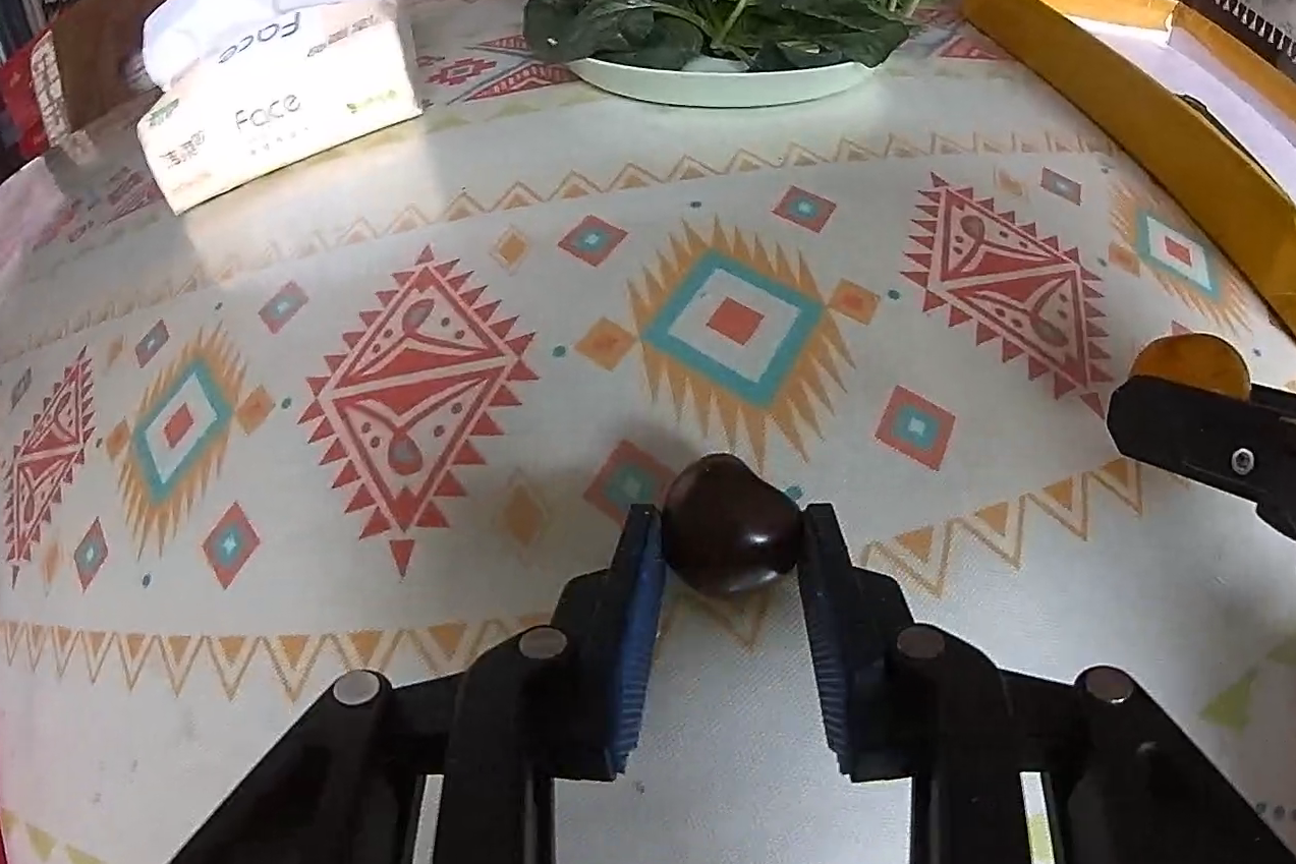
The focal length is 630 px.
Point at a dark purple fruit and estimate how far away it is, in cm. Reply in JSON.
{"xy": [732, 524], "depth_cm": 11.2}
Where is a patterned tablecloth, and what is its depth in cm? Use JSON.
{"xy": [430, 285], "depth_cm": 18.1}
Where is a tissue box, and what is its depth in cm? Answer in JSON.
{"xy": [277, 71], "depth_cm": 19.5}
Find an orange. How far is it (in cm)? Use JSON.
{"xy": [1193, 354], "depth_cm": 11.8}
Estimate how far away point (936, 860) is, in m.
0.044
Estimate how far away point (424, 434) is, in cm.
14.7
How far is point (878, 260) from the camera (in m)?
0.192
